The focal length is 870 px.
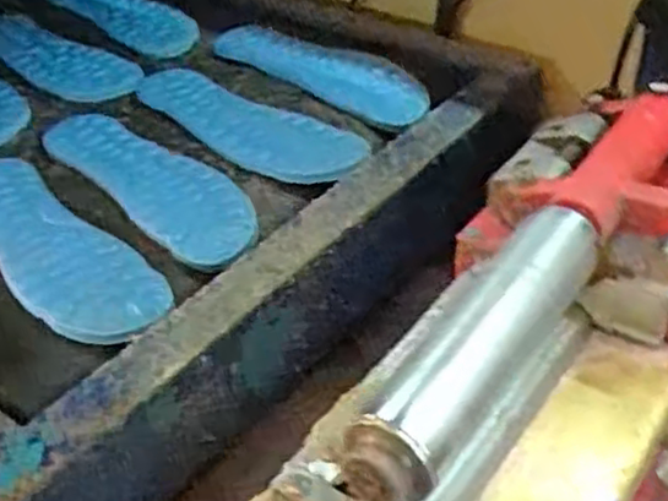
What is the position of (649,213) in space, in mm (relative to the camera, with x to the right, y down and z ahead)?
(153, -18, 424)

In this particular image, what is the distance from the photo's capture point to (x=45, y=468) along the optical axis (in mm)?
491

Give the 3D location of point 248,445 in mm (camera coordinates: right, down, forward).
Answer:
(-65, 148, 659)

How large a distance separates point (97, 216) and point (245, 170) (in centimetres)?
12.4

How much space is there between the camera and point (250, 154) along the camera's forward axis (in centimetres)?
71.8

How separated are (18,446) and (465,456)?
27.5cm

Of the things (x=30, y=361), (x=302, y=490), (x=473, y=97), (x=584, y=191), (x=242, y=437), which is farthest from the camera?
(x=473, y=97)

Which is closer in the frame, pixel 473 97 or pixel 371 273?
pixel 371 273

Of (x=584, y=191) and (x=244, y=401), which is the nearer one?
(x=584, y=191)

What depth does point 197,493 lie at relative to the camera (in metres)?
0.628

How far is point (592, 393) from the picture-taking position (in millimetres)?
397

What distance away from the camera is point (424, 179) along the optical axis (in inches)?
27.31

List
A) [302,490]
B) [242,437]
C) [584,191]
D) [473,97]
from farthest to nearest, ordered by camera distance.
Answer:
[473,97] → [242,437] → [584,191] → [302,490]

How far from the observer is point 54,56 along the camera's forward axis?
867mm

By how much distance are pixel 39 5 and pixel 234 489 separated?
0.636 meters

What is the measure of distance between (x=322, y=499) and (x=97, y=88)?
606 mm

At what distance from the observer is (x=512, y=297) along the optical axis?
0.363 m

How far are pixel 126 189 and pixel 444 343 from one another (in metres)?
0.414

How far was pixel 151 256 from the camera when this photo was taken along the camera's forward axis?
0.636 m

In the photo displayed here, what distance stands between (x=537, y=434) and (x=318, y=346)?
30.6 cm

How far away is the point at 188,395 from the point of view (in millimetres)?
554

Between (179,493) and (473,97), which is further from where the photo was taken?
(473,97)

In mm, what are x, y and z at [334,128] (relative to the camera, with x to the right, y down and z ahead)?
(0, -102, 723)
